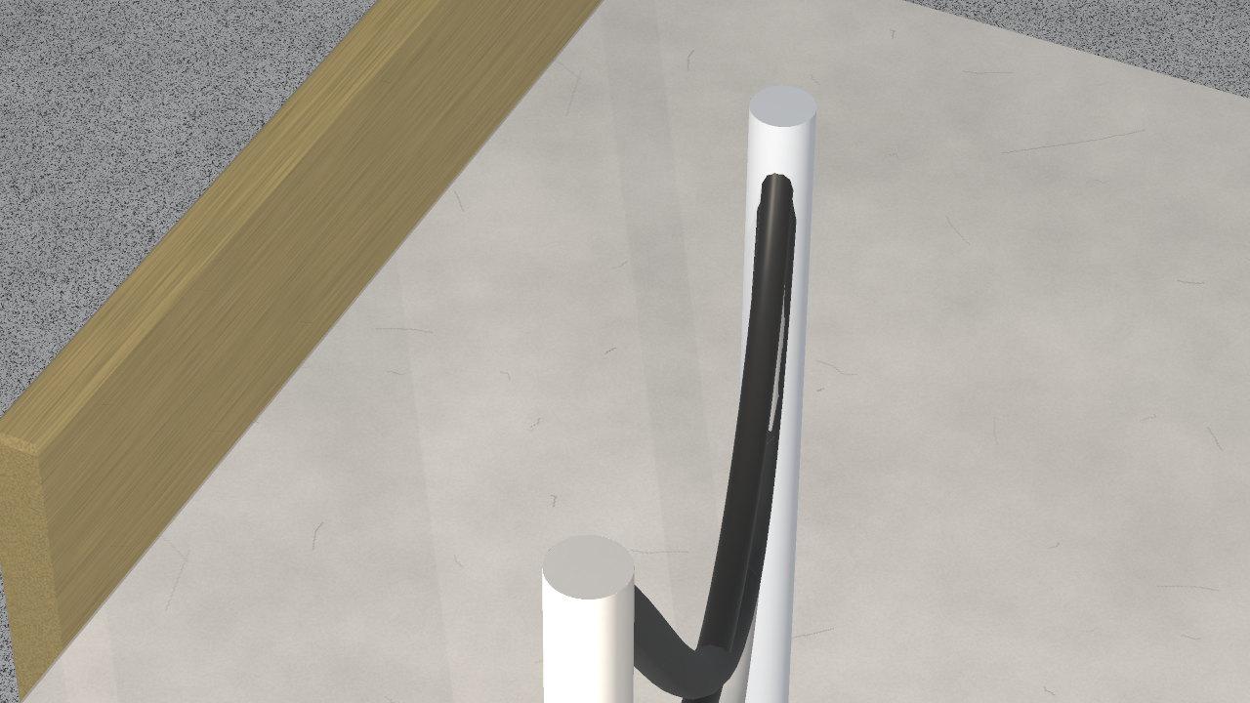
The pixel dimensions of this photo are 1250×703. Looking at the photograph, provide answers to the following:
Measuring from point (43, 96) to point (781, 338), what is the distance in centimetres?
191.7

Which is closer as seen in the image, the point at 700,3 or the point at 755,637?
the point at 755,637

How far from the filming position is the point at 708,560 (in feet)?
3.695

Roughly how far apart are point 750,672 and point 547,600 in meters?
0.413

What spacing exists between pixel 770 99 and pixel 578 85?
481 millimetres

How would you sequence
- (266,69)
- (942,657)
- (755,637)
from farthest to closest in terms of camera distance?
(266,69), (942,657), (755,637)

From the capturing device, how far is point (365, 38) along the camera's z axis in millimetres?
2297

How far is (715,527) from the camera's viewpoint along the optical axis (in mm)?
1137

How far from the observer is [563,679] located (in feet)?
1.699

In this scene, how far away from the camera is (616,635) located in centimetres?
51.3

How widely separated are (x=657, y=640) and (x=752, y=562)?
0.240 meters

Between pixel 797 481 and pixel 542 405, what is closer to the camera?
pixel 797 481

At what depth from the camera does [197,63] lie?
8.935ft

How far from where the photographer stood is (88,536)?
2.110m

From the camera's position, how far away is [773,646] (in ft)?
3.000

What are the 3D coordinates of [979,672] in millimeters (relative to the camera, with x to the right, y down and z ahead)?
(100, 90, 1093)

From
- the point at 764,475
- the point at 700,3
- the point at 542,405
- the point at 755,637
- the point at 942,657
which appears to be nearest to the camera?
the point at 764,475

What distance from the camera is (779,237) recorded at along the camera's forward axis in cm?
82.2

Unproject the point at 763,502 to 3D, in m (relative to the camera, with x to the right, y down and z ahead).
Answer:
(0.030, 0.032, 0.835)

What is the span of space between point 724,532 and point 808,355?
402mm

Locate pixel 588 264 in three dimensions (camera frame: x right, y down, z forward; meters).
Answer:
(-0.012, -0.028, 1.227)

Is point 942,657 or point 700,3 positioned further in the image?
point 700,3

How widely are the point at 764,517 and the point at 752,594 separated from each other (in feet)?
0.083
